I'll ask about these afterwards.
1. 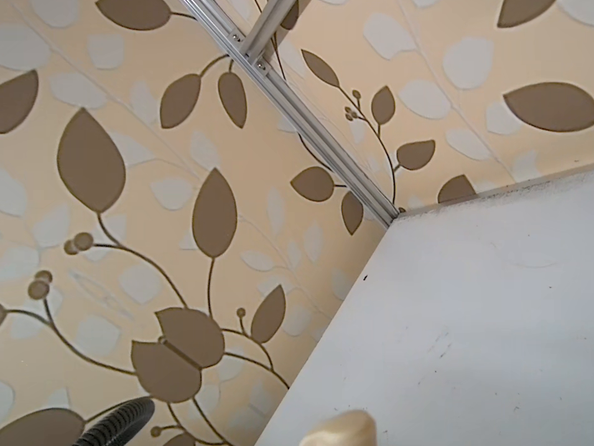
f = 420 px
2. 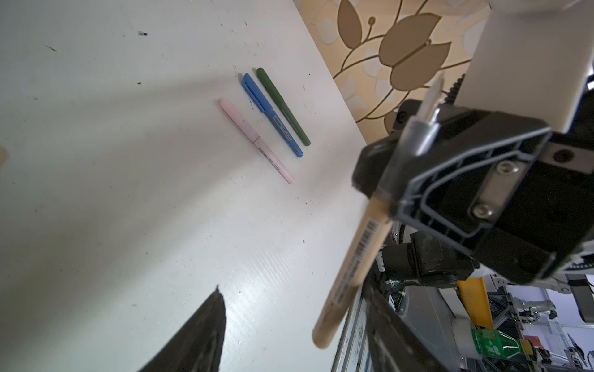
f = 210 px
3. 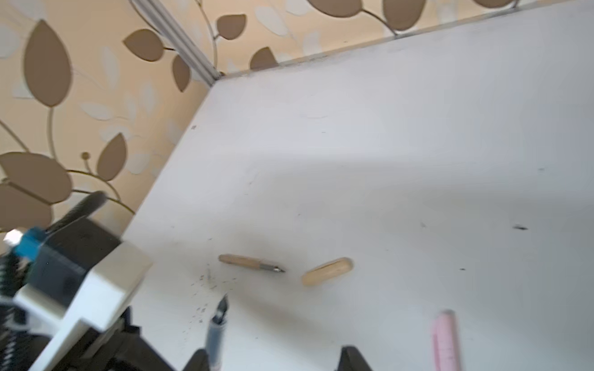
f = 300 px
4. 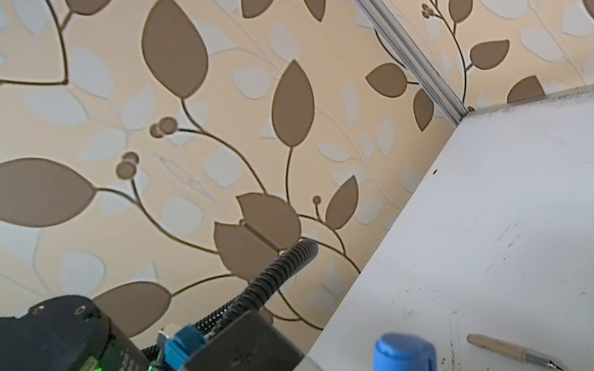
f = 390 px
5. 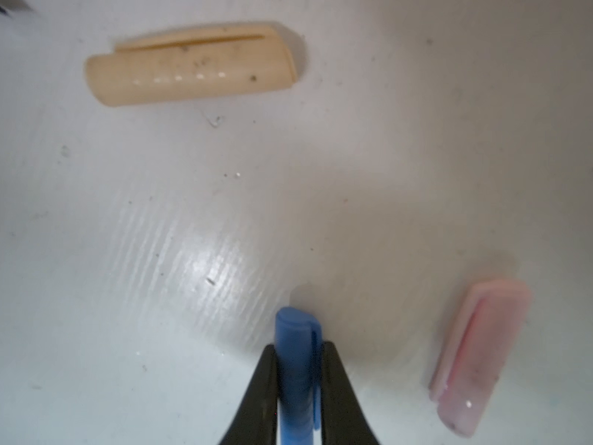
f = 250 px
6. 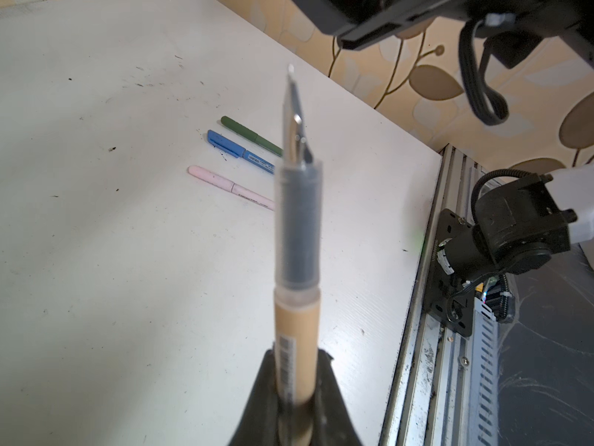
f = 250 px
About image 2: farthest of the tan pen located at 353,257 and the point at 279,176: The point at 279,176
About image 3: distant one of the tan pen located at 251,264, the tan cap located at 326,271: The tan pen
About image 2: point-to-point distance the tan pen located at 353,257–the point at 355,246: 5 millimetres
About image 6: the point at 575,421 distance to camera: 323 millimetres
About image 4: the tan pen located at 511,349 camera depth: 356 millimetres
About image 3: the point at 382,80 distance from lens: 468 millimetres
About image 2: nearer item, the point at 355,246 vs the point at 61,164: The point at 355,246
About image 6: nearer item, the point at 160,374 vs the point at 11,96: The point at 160,374
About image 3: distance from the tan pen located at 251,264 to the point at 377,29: 429 millimetres
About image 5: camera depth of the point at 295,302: 95 millimetres
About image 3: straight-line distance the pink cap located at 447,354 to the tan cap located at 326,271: 130 millimetres
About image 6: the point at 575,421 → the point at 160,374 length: 506 millimetres
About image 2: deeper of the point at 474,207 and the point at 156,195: The point at 156,195
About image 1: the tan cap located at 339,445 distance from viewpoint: 79 millimetres
